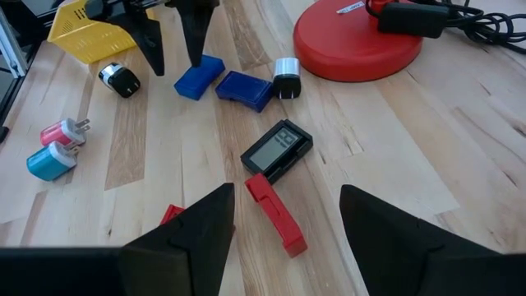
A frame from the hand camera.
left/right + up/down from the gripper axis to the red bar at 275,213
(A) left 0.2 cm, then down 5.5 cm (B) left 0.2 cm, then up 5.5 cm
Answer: (A) left 0.2 cm, then down 5.5 cm
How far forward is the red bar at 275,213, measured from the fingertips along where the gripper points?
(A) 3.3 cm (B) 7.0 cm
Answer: (B) 7.0 cm
